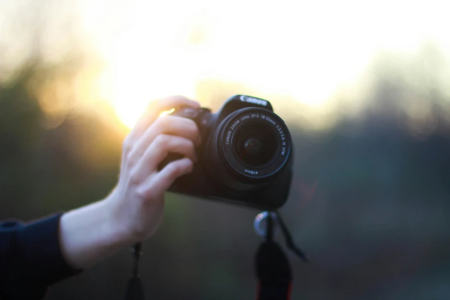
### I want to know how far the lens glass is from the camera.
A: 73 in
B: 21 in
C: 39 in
B

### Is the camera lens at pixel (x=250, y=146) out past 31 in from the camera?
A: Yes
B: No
B

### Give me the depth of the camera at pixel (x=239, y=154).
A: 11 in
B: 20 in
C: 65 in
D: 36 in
B

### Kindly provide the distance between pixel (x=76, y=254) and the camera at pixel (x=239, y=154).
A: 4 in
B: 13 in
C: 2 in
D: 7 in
D

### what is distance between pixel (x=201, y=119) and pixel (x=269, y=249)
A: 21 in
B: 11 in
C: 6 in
C

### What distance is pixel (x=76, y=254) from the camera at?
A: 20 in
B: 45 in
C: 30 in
A

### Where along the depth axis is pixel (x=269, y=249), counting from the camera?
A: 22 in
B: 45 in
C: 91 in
A

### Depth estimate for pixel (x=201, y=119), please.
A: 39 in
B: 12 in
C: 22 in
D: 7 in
C

